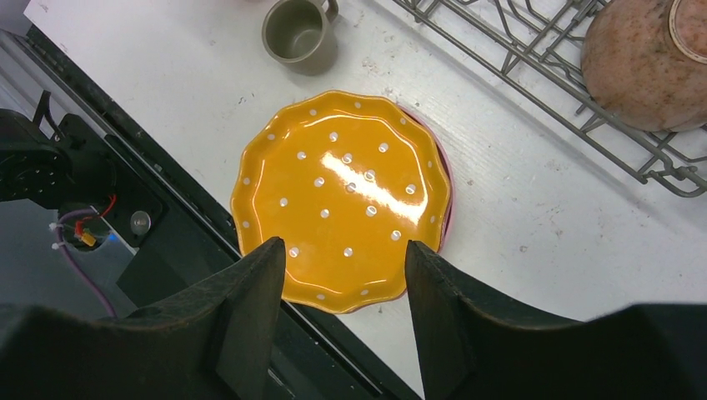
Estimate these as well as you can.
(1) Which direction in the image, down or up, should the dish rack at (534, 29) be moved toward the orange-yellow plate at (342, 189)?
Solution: Down
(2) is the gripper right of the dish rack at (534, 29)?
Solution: No
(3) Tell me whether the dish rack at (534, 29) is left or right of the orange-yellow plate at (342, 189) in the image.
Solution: Right
